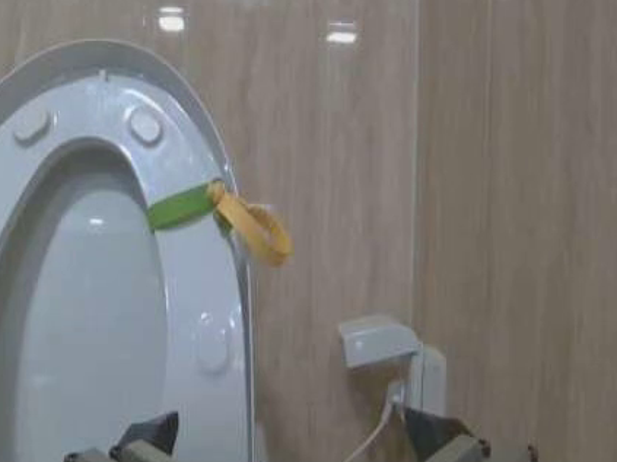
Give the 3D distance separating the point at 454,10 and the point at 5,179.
Estimated: 29.2 in.

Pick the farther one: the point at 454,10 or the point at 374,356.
The point at 454,10 is more distant.

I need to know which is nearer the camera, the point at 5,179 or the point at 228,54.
The closer one is the point at 5,179.

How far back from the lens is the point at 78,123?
About 21.3 in from the camera.

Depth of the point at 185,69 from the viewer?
Approximately 33.8 in.

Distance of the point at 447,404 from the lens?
Approximately 31.3 in.

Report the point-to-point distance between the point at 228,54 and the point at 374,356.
Estimated: 18.9 in.

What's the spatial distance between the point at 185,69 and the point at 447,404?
Around 24.9 in, point to point.

